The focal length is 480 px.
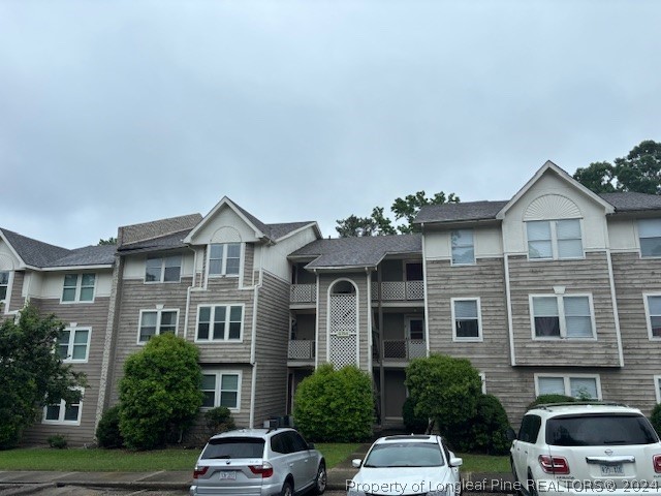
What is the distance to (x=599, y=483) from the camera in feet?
24.3

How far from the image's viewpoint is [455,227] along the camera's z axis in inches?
841

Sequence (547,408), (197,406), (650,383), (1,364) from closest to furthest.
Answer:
1. (547,408)
2. (1,364)
3. (650,383)
4. (197,406)

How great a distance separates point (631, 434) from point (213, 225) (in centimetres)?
1973

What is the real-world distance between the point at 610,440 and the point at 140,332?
2229cm

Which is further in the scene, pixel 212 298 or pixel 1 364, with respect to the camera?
pixel 212 298

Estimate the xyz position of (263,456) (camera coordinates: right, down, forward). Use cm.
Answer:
(-135, 423, 966)

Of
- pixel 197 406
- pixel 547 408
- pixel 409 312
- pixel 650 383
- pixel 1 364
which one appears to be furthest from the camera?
pixel 409 312

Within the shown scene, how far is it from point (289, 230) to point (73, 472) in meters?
15.3

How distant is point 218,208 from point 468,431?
15064 millimetres

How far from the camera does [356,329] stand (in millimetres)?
22141

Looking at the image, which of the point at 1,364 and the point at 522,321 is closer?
the point at 1,364

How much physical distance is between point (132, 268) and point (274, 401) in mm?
10439

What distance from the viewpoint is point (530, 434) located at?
30.0 ft

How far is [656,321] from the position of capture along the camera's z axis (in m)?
18.6

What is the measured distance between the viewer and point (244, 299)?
22.4m

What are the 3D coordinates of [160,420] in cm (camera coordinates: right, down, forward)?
(-718, 726, 2008)

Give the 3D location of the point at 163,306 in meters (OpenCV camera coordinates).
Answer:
(-8.63, 3.02, 24.59)

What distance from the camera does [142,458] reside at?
59.4 feet

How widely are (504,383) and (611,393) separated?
382cm

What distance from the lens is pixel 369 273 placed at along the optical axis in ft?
74.3

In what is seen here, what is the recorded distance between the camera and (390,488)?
8.20 meters

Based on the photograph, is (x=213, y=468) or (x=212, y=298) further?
(x=212, y=298)
